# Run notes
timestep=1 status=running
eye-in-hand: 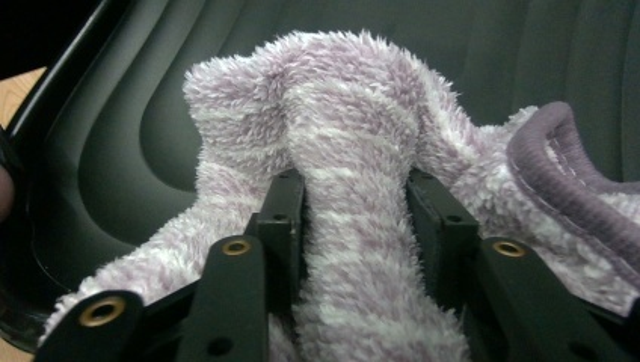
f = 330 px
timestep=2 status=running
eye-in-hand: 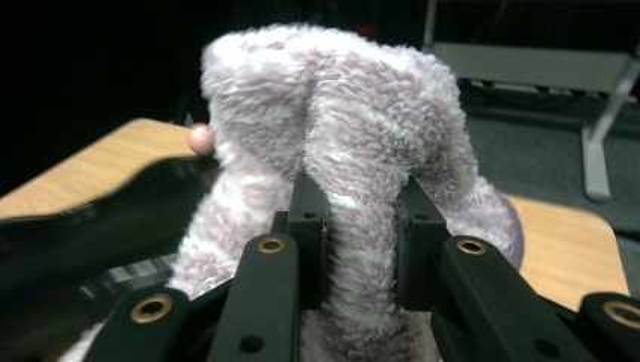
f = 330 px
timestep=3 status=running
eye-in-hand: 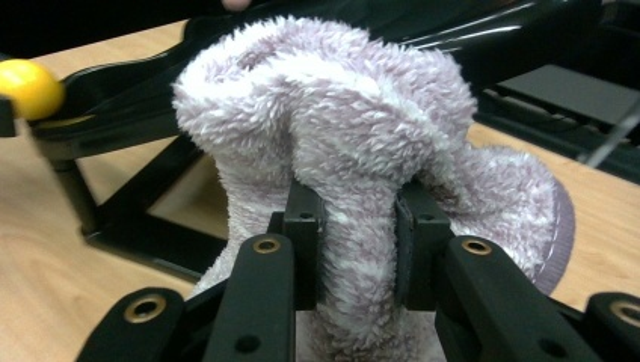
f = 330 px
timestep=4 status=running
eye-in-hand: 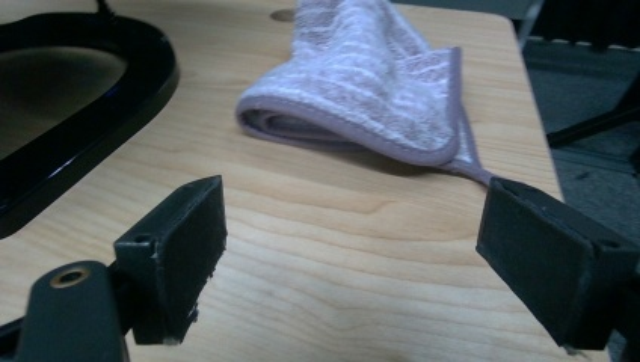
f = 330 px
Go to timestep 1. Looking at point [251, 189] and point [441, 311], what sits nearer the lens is point [441, 311].
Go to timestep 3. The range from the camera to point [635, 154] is 173.5 centimetres.
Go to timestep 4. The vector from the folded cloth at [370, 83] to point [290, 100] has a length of 4.6 centimetres.
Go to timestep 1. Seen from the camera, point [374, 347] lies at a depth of 7.4 centimetres.
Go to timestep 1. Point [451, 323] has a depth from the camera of 7.8 centimetres.
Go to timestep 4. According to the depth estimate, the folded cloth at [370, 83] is 18.3 centimetres from the camera.
